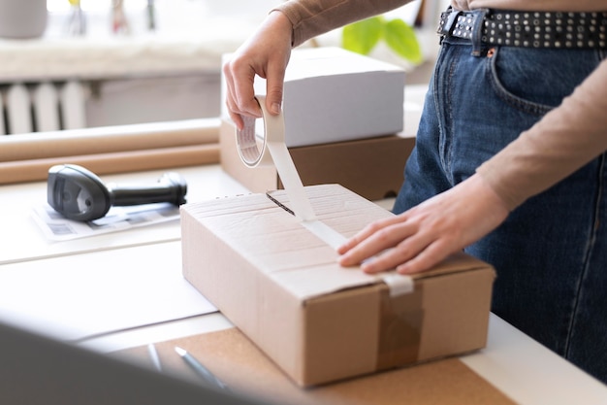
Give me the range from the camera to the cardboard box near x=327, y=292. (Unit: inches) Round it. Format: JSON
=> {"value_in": 42}
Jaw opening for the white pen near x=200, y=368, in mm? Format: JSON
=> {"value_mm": 8}
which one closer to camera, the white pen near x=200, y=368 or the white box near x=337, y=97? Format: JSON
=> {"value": "white pen"}
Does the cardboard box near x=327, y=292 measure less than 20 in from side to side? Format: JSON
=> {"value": true}
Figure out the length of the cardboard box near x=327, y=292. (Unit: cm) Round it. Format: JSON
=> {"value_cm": 30}
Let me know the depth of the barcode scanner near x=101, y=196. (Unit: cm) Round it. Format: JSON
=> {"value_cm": 149}
